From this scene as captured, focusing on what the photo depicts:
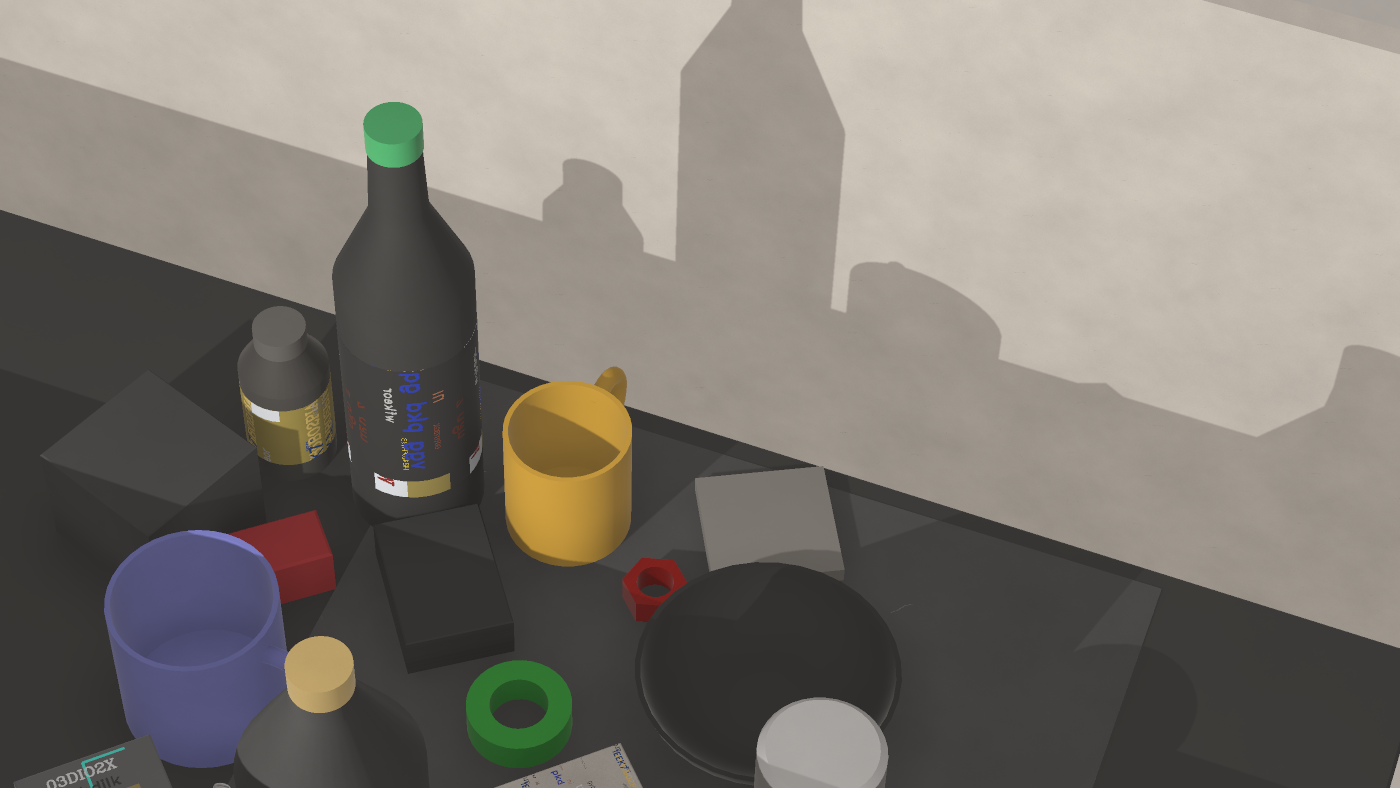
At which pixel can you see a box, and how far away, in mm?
[150, 474], 1786 mm

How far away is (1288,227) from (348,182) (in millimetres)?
678

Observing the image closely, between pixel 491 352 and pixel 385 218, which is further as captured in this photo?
pixel 491 352

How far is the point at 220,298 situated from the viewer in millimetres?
1963

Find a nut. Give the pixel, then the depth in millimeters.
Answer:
[648,577], 1828 millimeters

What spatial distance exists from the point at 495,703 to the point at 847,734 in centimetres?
23.6

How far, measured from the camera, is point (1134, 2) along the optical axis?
188.7cm

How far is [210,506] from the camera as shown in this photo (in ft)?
5.888

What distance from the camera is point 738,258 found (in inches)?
86.01

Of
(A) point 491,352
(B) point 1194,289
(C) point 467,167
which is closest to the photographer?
(B) point 1194,289

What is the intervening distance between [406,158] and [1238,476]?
746 mm

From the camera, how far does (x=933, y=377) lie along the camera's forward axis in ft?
7.223

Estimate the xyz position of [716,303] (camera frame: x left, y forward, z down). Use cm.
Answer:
(-1.1, 222.8, -6.2)

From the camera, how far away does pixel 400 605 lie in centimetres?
178.5

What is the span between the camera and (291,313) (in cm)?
181.6

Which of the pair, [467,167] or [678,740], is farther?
[467,167]

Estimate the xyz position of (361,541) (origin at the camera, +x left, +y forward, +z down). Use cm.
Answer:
(19.3, 184.9, 8.4)

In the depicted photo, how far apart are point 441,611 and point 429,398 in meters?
0.120

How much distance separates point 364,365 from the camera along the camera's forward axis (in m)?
1.740
